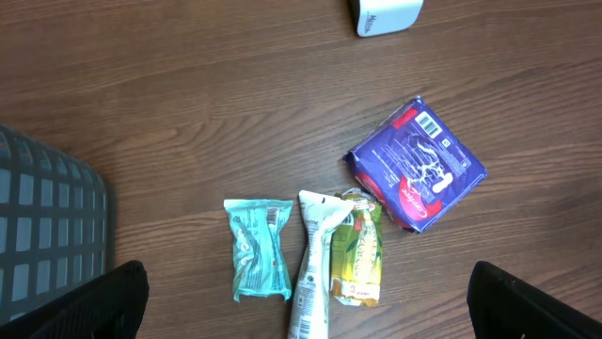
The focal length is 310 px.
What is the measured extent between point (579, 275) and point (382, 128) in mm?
332

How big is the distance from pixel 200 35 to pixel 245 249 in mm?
318

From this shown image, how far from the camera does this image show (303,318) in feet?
1.12

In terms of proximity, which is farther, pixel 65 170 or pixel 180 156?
pixel 180 156

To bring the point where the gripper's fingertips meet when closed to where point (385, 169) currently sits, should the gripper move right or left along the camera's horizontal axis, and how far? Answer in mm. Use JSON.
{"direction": "right", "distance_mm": 99}

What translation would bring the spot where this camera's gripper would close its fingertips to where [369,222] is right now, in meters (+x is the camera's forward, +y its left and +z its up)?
(0.268, -0.080, -0.028)

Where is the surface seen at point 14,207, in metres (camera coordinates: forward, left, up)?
(0.232, 0.220, -0.028)

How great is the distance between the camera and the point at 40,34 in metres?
0.45

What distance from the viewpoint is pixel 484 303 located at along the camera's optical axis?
0.258 ft

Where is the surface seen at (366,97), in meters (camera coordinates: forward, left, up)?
(0.441, -0.092, 0.105)

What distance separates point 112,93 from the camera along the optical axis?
0.44 m

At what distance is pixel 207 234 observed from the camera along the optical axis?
0.41 metres

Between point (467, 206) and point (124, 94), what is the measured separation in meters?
0.51

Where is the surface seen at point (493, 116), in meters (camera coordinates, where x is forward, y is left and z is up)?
(0.439, -0.277, 0.079)

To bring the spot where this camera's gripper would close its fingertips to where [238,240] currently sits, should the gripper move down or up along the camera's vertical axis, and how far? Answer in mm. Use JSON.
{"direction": "down", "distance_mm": 55}

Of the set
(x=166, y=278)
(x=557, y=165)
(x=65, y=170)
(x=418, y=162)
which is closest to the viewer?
(x=65, y=170)

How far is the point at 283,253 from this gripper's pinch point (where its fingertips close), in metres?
0.32

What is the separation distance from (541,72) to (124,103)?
61.4 centimetres

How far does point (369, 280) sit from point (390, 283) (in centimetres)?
5.8

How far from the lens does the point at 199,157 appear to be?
42.2cm

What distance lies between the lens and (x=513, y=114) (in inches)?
17.30

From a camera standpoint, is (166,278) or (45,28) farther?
(45,28)

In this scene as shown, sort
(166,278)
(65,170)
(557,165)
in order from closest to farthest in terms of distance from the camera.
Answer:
(65,170), (166,278), (557,165)

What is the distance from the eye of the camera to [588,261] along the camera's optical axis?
406mm

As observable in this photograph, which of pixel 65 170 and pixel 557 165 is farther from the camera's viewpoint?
pixel 557 165

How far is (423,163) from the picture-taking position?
0.36 m

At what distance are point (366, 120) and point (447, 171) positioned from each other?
0.13 m
